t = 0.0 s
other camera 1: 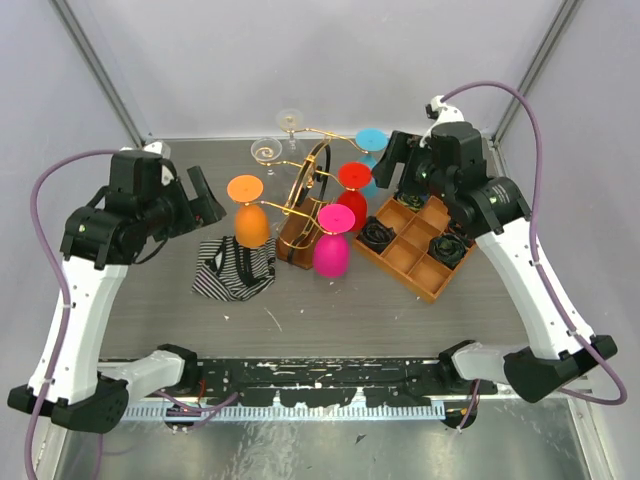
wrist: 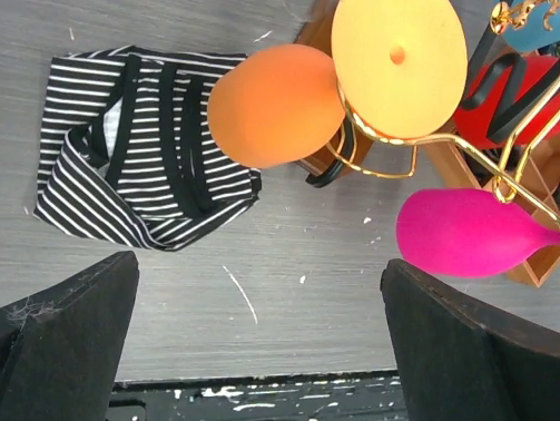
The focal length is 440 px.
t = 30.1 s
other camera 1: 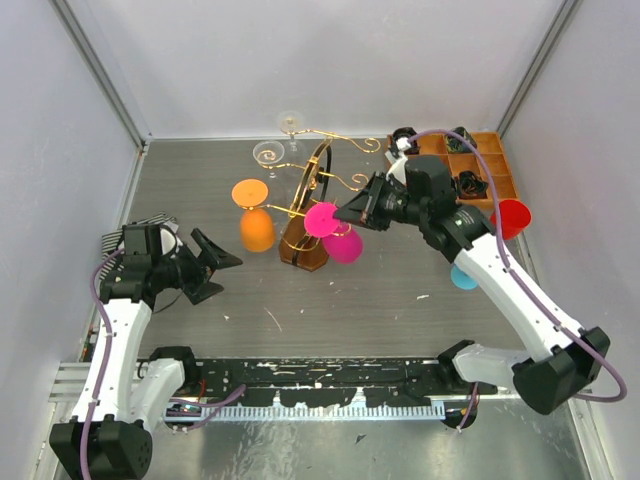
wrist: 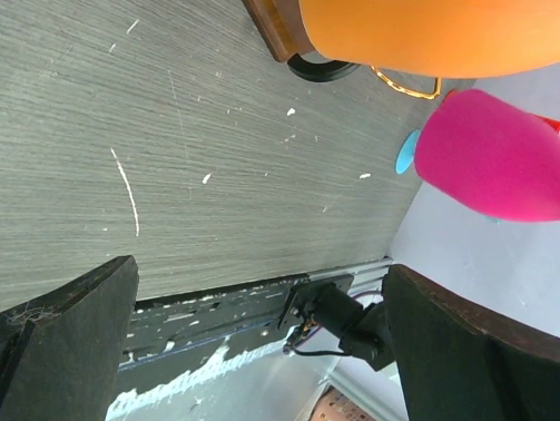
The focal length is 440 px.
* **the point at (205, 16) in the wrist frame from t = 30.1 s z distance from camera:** 28.1 cm
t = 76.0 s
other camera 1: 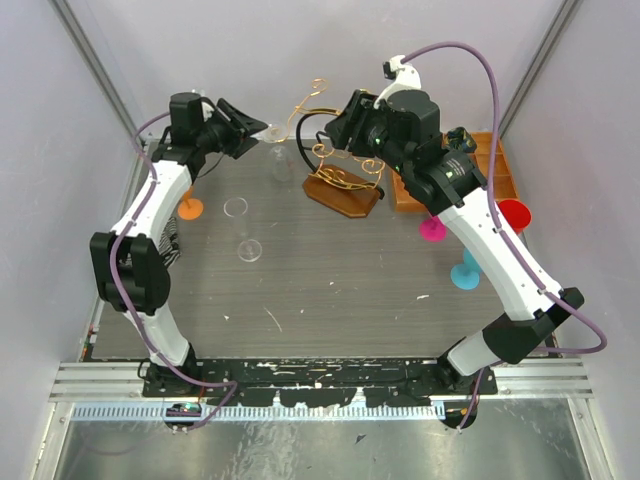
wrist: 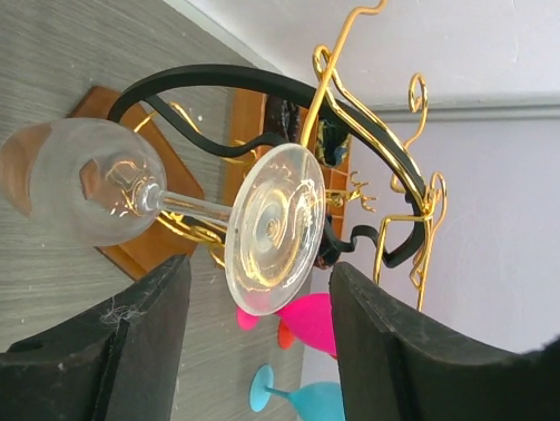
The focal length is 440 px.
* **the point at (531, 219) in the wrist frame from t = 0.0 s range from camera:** 33.4 cm
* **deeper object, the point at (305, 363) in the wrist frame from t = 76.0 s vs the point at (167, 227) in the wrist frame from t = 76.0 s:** The point at (305, 363) in the wrist frame from t = 76.0 s
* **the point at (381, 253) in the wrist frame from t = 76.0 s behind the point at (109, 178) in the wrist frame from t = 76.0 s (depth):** 10.6 cm
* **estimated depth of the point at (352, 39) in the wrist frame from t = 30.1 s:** 16.5 cm
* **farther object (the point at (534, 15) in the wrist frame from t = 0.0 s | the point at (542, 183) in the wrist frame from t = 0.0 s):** The point at (542, 183) in the wrist frame from t = 0.0 s
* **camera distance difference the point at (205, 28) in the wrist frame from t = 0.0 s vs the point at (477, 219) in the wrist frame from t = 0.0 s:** 8.8 cm
